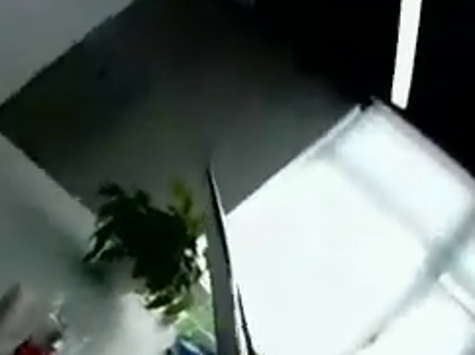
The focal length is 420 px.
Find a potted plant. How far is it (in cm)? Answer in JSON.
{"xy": [152, 238], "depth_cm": 107.7}
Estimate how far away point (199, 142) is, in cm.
304.6
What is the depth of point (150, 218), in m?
1.10
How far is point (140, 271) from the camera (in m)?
1.05
